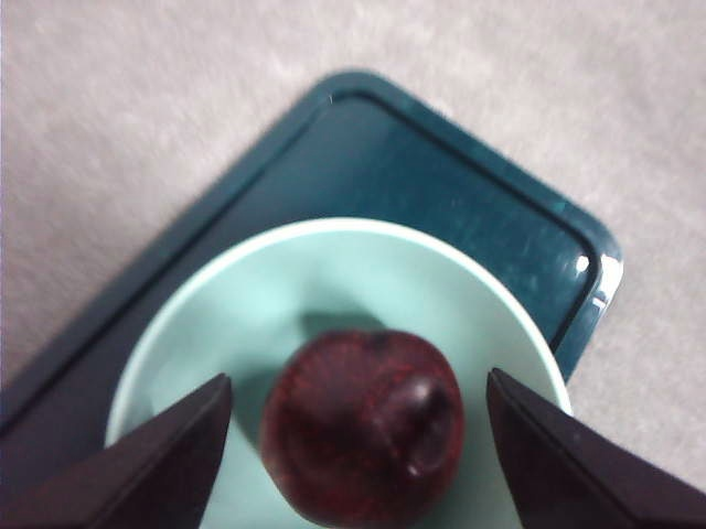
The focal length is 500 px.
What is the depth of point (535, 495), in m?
0.10
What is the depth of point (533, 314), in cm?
21.1
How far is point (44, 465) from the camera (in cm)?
16.8
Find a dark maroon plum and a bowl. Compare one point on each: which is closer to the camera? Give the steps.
Dark maroon plum: pixel (361, 434), depth: about 13.0 cm
Bowl: pixel (307, 278), depth: about 16.8 cm
Comparison: 13.0 < 16.8
Closer to the camera: dark maroon plum
